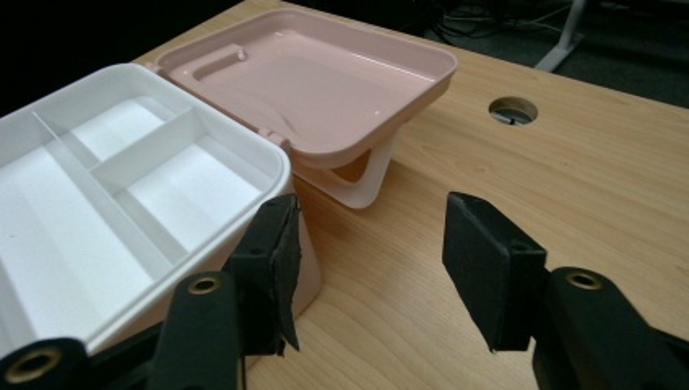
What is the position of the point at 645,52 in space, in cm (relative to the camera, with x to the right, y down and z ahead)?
(127.4, -59.8, 148.0)

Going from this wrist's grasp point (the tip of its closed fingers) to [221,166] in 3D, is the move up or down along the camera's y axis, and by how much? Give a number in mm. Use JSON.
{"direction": "up", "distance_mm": 25}

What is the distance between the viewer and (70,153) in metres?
0.24

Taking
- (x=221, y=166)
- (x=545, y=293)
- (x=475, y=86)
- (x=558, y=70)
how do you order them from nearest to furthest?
(x=545, y=293) → (x=221, y=166) → (x=475, y=86) → (x=558, y=70)

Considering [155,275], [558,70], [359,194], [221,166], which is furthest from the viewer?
[558,70]

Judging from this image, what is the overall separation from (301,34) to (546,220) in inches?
11.54

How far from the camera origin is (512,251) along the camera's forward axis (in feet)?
0.22

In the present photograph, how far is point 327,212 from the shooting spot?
32.7 cm

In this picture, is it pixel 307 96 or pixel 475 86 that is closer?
pixel 307 96

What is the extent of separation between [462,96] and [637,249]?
228 mm

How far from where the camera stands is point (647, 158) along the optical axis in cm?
31.9

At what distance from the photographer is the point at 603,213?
29.0cm

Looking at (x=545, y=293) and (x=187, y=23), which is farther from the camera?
(x=187, y=23)

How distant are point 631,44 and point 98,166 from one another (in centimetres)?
202.6

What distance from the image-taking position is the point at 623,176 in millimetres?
310

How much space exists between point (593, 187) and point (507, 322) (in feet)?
0.99

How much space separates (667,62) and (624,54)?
14.6 cm

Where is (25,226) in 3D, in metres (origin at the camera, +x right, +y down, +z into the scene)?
(-0.195, 0.020, 0.215)

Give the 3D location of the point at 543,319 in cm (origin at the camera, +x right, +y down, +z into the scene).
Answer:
(3.8, 2.4, 6.7)

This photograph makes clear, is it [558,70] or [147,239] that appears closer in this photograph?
[147,239]

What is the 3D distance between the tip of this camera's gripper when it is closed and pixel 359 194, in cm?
16.3

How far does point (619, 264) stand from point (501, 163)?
0.12 meters

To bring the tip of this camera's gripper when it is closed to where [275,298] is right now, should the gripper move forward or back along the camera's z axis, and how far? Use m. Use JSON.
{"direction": "back", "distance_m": 0.041}

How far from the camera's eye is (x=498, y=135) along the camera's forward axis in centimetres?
36.2

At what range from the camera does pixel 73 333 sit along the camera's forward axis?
0.551 ft

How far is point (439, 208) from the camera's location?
12.38 inches

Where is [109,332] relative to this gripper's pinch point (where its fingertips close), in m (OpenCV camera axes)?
(-0.100, 0.047, 0.024)
